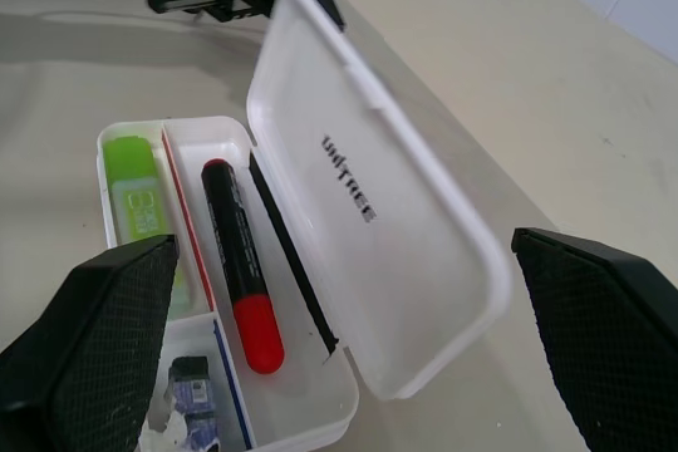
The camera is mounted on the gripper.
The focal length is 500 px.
Input: Which of the two, the red marker @ (254, 313) or the lid @ (409, 215), is further from the camera? Tell me briefly.
Output: Looks like the red marker.
Input: I'm curious how wide the red marker @ (254, 313) is. Tell me briefly.
Output: Best guess: 1.6 centimeters.
